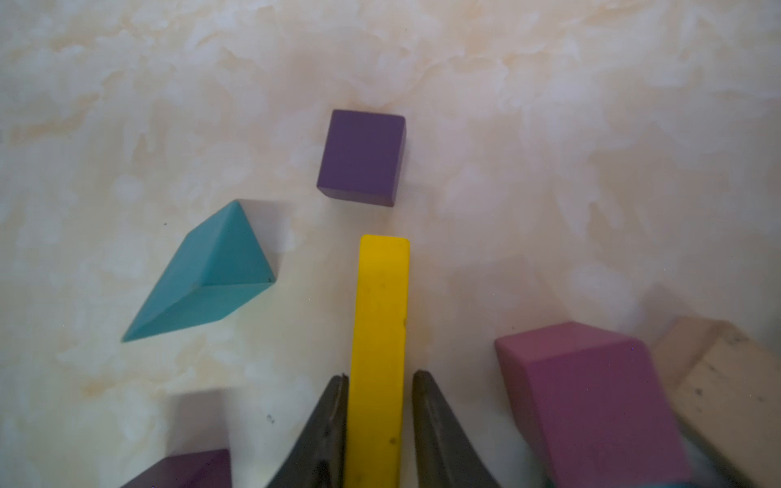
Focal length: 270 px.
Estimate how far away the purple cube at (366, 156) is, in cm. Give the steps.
Actual span ≈ 3.0 cm
Edge pixels: (324, 149), (401, 163)
Span in the image = √((401 - 324)² + (163 - 149)²) = 78 px
Distance = focal length × actual span / span in the image = 270 × 3.0 / 78 = 10.4 cm
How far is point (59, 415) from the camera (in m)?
0.12
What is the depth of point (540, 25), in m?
0.12
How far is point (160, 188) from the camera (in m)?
0.13
